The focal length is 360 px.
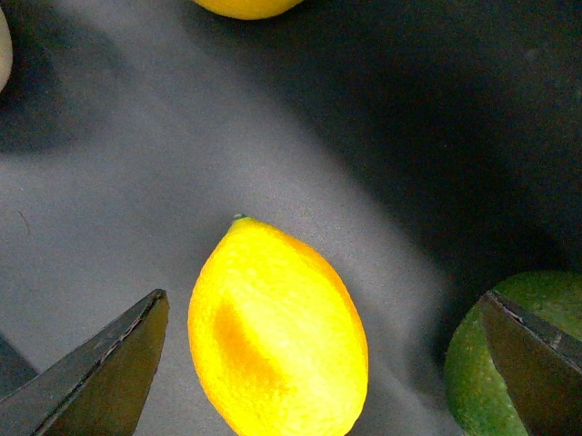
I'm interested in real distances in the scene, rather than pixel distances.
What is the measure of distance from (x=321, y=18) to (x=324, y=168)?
7.6cm

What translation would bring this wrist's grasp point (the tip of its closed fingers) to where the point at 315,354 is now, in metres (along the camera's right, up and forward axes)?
(0.000, -0.019, 0.013)

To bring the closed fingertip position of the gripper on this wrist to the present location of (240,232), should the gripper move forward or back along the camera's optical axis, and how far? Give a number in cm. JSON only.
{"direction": "forward", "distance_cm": 3.0}

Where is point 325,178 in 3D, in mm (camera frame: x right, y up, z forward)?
(17, 22, 178)

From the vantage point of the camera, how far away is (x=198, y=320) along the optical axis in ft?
0.411

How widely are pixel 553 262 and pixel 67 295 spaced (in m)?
0.239

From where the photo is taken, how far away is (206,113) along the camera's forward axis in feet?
0.581

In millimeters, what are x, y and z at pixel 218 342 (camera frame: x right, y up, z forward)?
(-24, -40, 118)

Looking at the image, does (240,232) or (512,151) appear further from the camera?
(512,151)

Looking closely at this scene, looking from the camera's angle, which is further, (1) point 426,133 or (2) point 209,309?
(1) point 426,133

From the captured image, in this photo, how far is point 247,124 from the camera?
0.178 meters

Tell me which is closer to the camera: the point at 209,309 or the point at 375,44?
the point at 209,309

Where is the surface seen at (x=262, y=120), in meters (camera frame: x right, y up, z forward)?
(-0.014, 0.050, 0.178)

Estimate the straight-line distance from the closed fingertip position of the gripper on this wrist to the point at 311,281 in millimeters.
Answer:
23

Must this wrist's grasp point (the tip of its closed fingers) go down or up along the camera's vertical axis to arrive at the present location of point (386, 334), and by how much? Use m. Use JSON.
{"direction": "down", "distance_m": 0.032}

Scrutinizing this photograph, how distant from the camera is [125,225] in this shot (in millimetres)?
175

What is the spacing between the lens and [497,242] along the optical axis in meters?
0.179

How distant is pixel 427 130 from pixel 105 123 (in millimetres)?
159

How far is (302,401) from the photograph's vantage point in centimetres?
11.0

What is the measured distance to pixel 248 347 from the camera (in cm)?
11.3

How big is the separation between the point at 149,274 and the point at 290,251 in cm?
8.4

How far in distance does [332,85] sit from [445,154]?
0.066m

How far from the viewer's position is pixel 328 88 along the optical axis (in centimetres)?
18.0

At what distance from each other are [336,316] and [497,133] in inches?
5.19

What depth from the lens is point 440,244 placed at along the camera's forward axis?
178 mm
